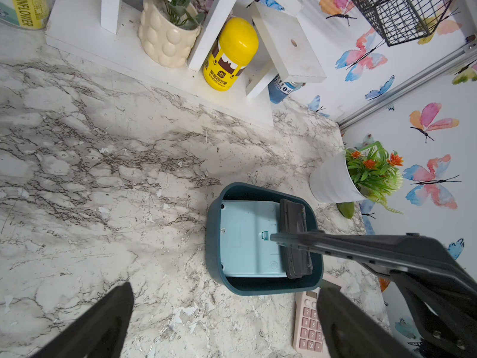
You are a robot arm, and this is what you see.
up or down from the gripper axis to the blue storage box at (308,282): down
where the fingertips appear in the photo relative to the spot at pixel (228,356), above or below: above
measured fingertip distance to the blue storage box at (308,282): 340 millimeters
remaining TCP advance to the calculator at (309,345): 147 millimeters
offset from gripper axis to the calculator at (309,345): 163 millimeters right, then 342 millimeters down
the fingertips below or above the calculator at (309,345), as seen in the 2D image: above
